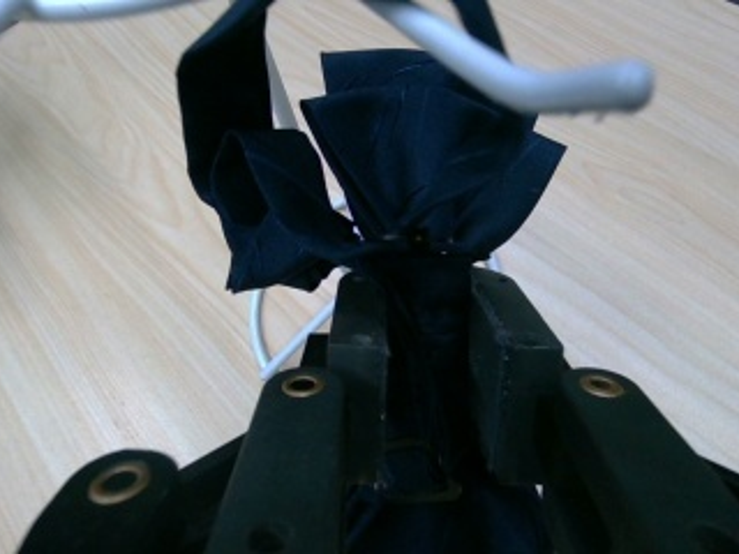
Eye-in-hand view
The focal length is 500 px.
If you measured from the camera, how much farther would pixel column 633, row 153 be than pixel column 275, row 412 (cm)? 21.7 cm
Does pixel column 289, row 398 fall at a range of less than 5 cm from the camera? no
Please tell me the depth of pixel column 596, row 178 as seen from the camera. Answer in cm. 28.0 cm
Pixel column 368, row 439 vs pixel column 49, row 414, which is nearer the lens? pixel column 368, row 439
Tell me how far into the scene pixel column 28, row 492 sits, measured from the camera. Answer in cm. 25.3 cm
